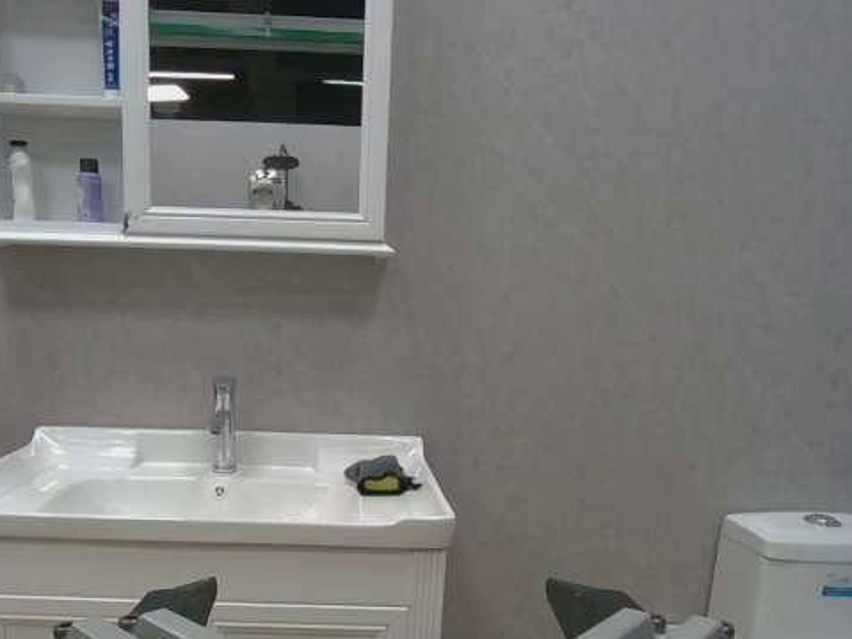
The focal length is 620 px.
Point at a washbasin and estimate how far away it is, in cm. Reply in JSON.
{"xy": [82, 481], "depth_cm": 114.5}
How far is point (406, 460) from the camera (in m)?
1.251
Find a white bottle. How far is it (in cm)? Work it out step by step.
Location: (20, 164)
Endpoints: (17, 139), (24, 219)
Size in pixels = sqrt((24 - 17)^2 + (219 - 139)^2) = 80 px
True size ≈ 14.6 cm
Distance = focal length * true size / size in pixels = 620 * 14.6 / 80 = 113.2 cm
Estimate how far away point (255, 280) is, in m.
1.231
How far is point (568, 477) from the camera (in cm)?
133.1
